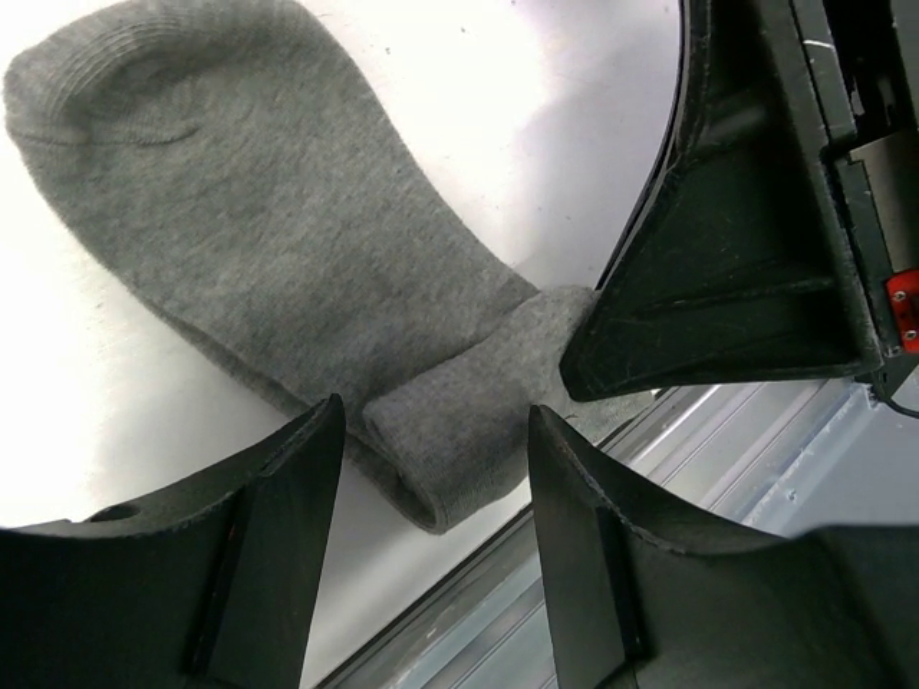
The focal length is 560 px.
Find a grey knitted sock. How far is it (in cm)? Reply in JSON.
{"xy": [206, 139], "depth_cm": 14.5}
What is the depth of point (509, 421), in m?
0.161
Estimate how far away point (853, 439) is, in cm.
30.2
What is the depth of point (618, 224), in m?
0.220
